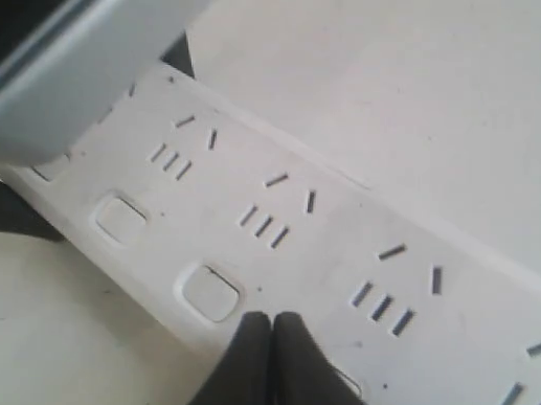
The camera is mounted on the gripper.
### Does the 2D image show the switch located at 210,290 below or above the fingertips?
above

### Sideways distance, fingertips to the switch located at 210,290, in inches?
left by 0.5 in

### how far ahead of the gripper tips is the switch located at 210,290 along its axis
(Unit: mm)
24 mm

